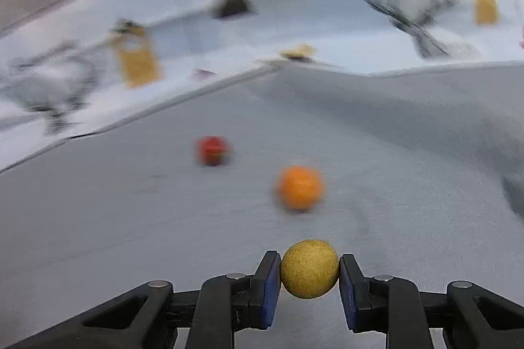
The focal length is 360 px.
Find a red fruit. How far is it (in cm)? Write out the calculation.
Position in the image: (212, 147)
Edges: (213, 136), (213, 165)
Apparent size = 165 - 136 = 29 px
Physical size ≈ 3.0 cm
Distance from the camera = focal length * physical size / apparent size = 360 * 3.0 / 29 = 37.2 cm
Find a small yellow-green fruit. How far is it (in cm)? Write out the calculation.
Position in the image: (309, 263)
Edges: (309, 240), (309, 298)
Apparent size = 298 - 240 = 58 px
Physical size ≈ 2.2 cm
Distance from the camera = focal length * physical size / apparent size = 360 * 2.2 / 58 = 13.7 cm
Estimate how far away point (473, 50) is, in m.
0.55
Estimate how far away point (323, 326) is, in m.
0.23
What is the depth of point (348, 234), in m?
0.28
